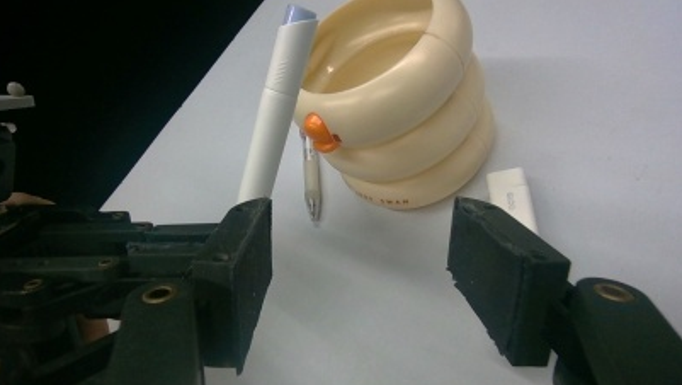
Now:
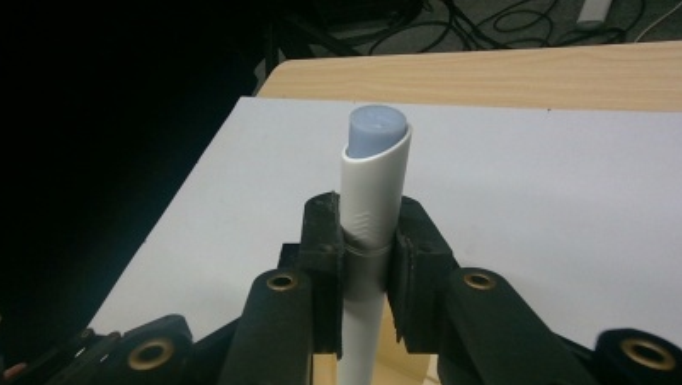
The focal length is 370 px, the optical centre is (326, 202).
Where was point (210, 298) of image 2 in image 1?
[236, 134]
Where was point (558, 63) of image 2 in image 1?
out of view
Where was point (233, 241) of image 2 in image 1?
[262, 88]
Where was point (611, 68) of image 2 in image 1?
out of view
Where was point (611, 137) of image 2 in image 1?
out of view
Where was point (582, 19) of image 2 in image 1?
out of view
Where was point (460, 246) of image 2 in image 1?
[482, 44]
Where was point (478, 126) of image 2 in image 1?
out of view
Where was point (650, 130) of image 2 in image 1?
out of view
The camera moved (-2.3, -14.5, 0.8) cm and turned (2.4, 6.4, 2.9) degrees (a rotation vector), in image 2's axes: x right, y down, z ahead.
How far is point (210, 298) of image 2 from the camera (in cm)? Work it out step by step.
Same point in image 1: (236, 134)
Lens distortion: small
Corrected for the turn = (236, 134) rotated by (-2.4, -6.4, -2.9) degrees = (189, 154)
Parallax in y = 154 - 298 = -144 px
Pixels from centre = 154 - 202 = -48 px
Depth = (focal length · move down - pixels from centre · move ahead) / parallax = (370 · (-14.5) - (-48) · 0.8) / (-144) = (-5365 - (-38.4)) / (-144) = -5326.6 / (-144) = 37.0 cm
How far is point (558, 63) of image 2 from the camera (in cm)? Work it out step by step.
Same point in image 1: out of view, so can't triangulate
Depth by eye ≈ 35.0 cm
